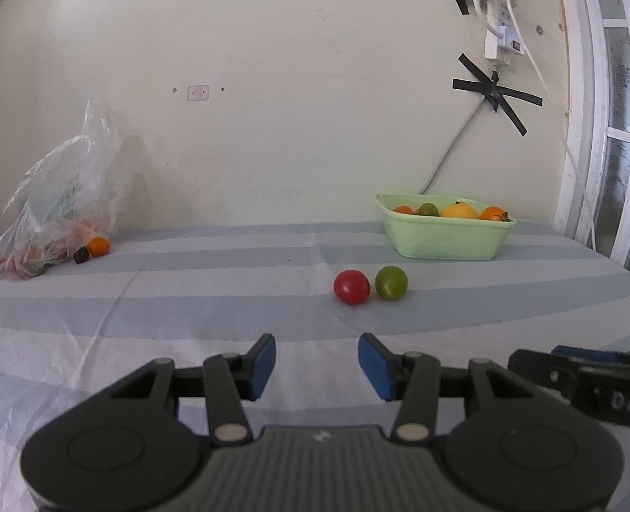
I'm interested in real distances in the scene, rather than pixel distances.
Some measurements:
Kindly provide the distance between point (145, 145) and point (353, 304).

around 16.1 in

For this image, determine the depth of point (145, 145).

around 16.3 in

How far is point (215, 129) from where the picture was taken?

around 16.6 in

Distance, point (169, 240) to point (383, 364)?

around 15.4 in

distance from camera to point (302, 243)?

around 15.2 in

